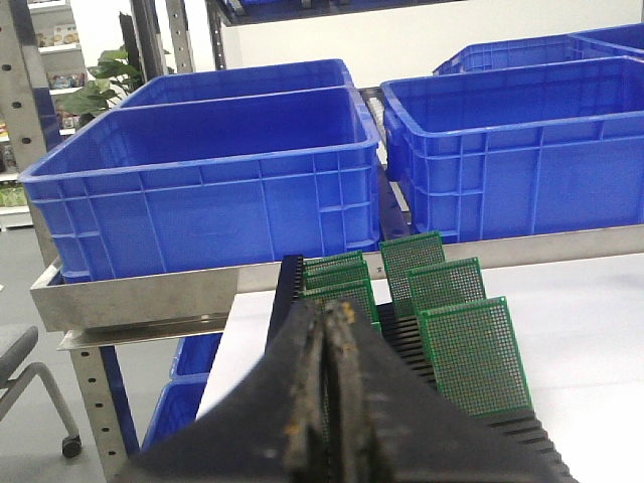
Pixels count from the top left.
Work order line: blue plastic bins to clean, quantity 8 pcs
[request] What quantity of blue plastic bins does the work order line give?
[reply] The work order line gives a quantity of 8 pcs.
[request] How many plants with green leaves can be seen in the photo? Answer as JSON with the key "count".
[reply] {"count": 1}
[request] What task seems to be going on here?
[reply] The gripper seems to be handling or sorting the flat green pieces that stand in a black holder on the table.
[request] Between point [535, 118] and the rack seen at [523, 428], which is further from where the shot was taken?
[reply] point [535, 118]
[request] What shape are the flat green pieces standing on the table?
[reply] They are rectangular.
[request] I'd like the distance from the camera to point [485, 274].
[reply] approx. 60.2 cm
